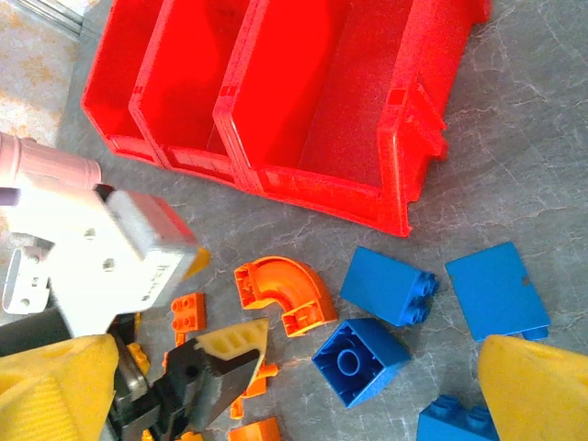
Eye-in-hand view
- Test item: indicate whether the blue brick at (360, 360) is located left or right of the gripper.
= right
- Gripper needs to go left or right to reach the blue plate at (496, 289)?
= right
- How far is the blue brick at (360, 360) from me, looking through this camera (mm)? No need to be exact.
= 185
- How far forward until the jaws are level with the blue plate at (496, 289) (mm)? No need to be exact.
= 63
